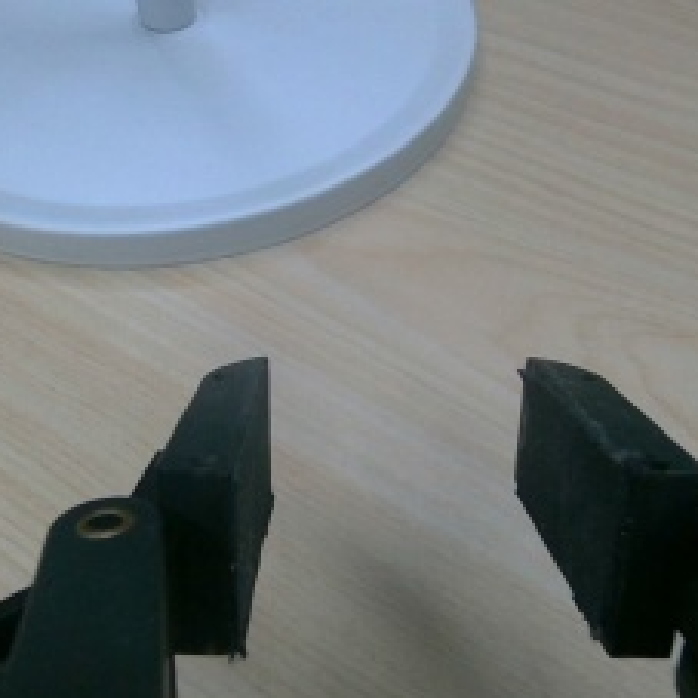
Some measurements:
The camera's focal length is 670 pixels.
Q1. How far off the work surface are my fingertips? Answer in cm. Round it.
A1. 4 cm

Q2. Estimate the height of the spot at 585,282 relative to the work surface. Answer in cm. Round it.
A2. 0 cm

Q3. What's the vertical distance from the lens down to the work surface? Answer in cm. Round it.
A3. 14 cm

